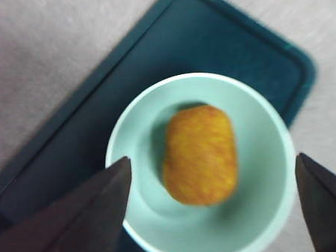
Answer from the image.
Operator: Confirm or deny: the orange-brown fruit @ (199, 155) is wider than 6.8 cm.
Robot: no
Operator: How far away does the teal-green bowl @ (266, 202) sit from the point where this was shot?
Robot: 23.1 cm
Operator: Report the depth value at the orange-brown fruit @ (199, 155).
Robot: 23.1 cm
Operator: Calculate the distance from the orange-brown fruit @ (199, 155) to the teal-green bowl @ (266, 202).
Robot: 5.5 cm
